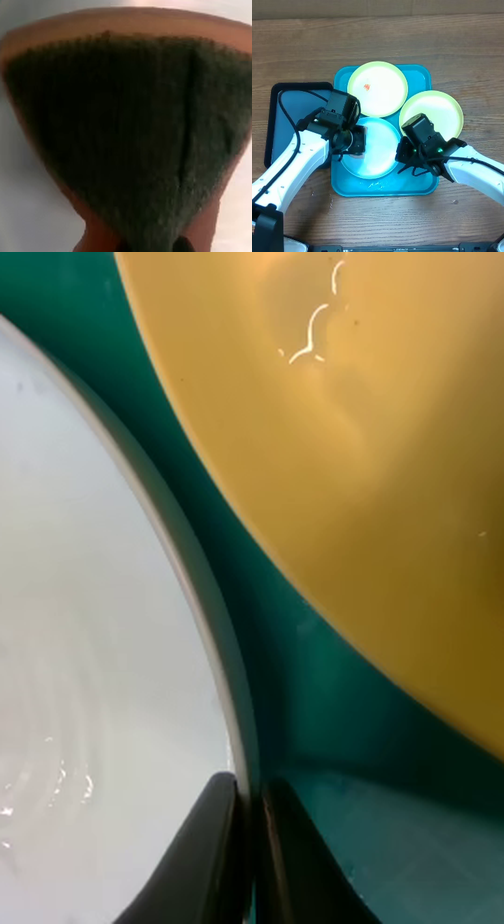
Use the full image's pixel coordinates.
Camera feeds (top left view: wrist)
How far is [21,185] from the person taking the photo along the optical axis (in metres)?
0.14

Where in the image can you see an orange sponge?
[131,121]

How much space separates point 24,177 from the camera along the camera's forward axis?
144 millimetres

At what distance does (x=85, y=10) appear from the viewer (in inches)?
5.15

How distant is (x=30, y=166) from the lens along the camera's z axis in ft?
0.47

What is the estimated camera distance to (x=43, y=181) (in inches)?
5.71

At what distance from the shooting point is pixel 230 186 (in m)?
0.15

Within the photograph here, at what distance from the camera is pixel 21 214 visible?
0.15 meters

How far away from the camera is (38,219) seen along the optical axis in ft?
0.49
